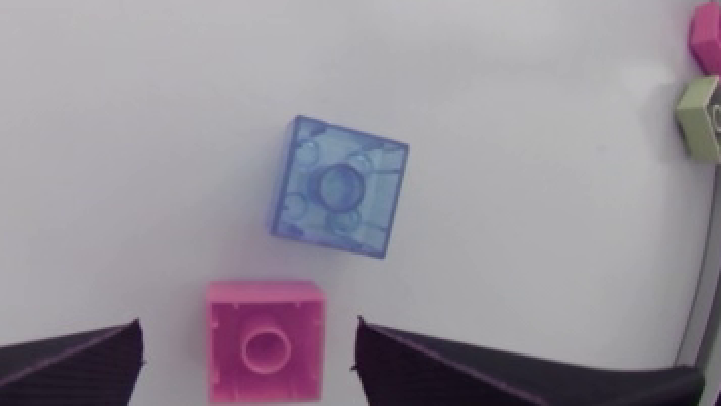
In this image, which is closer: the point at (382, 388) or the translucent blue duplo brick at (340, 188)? It looks like the point at (382, 388) is nearer.
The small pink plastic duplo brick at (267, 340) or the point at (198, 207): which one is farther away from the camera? The point at (198, 207) is more distant.
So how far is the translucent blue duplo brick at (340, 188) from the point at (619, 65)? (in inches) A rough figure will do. About 6 inches apart.
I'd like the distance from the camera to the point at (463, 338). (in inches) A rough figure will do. I'd say 6 inches.
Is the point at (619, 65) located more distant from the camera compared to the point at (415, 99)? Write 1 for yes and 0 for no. 1
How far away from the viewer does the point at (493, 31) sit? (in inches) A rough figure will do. Its depth is about 6 inches.
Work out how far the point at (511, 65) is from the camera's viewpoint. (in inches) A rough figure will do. 6 inches from the camera.
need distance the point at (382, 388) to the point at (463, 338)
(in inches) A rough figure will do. Best guess: 3 inches.
